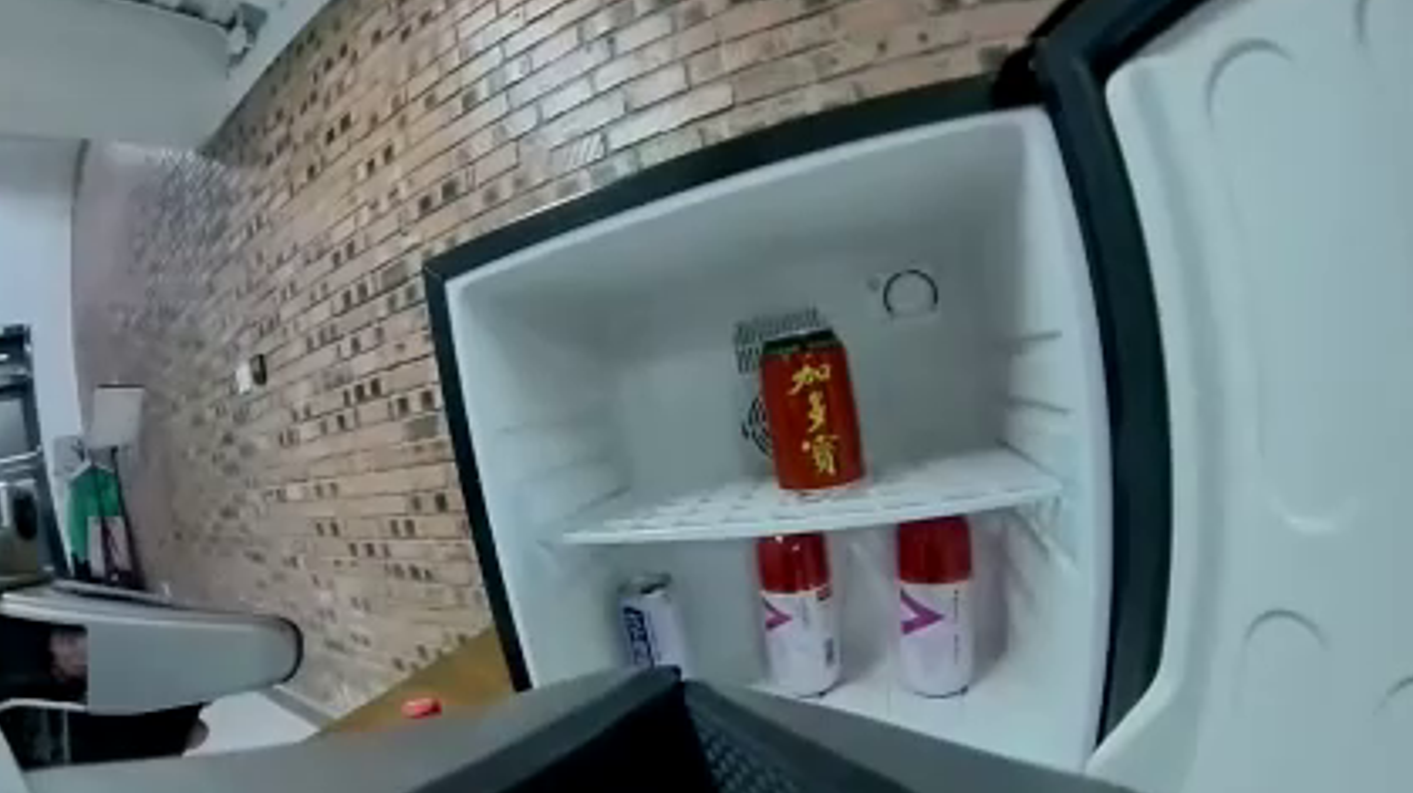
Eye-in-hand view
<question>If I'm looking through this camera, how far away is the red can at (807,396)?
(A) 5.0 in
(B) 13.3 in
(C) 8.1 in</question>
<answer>B</answer>
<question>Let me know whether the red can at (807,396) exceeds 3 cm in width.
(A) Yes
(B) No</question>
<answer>A</answer>
